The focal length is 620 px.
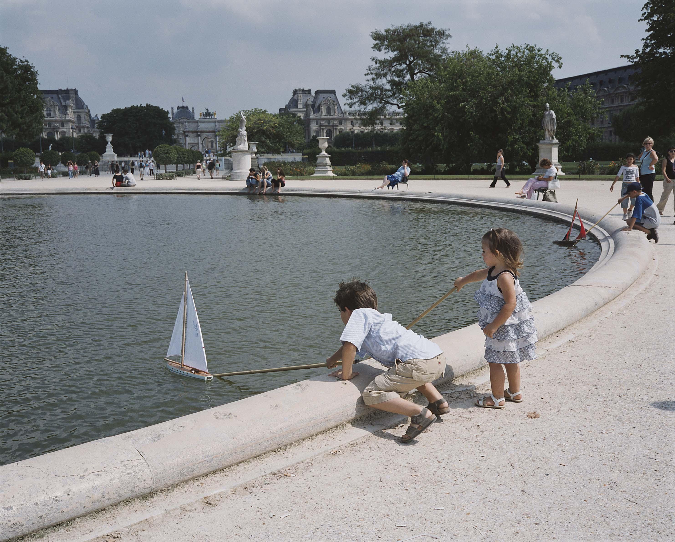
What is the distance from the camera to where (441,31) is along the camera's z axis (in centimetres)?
5569

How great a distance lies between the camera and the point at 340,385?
389 centimetres

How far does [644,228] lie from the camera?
34.0ft

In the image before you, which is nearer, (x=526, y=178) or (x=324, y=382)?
(x=324, y=382)

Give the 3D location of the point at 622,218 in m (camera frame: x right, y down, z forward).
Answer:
(5.74, -1.06, 12.48)

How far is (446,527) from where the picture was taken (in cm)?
263

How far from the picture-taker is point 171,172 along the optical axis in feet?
166

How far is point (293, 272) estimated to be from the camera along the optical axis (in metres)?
9.25

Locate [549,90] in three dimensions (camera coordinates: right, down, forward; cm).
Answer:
(1308, -1112, 3825)

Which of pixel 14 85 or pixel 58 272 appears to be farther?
pixel 14 85

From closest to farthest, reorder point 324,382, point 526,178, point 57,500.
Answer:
point 57,500 → point 324,382 → point 526,178

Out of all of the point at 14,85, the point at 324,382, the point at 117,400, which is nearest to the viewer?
the point at 324,382

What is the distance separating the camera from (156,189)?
92.4ft

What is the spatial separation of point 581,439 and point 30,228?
14855mm

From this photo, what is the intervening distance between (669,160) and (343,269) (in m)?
8.26

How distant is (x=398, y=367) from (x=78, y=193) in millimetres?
28035

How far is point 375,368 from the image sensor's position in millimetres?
4195

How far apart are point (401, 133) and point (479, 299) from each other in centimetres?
4480

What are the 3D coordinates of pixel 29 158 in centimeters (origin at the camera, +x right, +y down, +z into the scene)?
(-2754, -1007, 5544)

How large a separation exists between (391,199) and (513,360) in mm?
18827

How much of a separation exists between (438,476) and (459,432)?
1.91 feet

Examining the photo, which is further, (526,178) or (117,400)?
(526,178)

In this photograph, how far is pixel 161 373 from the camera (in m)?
5.34
